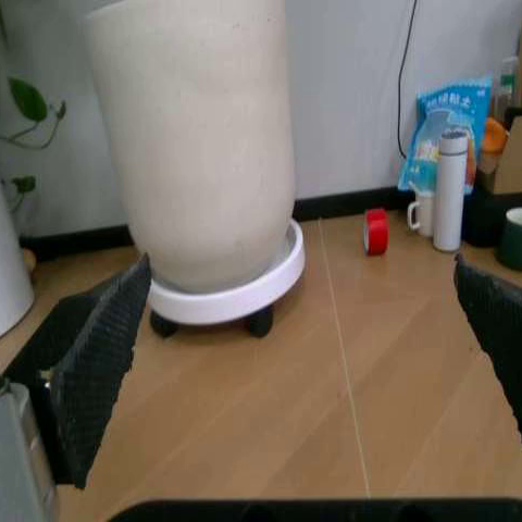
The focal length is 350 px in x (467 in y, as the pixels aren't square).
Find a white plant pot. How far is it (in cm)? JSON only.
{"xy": [191, 71], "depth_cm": 58.0}
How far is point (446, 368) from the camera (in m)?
0.646
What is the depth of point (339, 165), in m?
1.169
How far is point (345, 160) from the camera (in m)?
1.163
